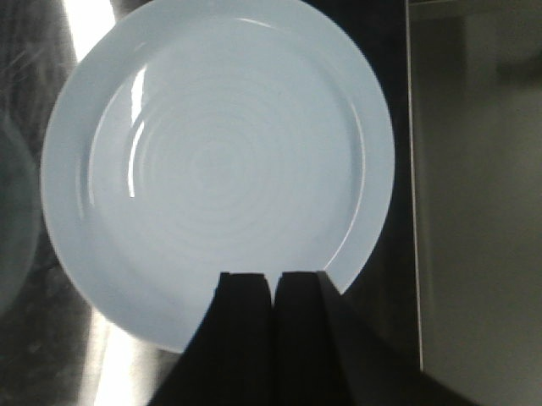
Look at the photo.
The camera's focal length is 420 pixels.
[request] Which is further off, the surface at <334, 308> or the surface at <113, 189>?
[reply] surface at <113, 189>
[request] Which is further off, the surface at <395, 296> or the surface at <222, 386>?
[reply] surface at <395, 296>
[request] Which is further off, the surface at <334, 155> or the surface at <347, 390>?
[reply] surface at <334, 155>
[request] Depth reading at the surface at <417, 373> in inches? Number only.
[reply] 2.8
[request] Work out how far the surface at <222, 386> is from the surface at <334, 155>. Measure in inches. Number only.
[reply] 6.5
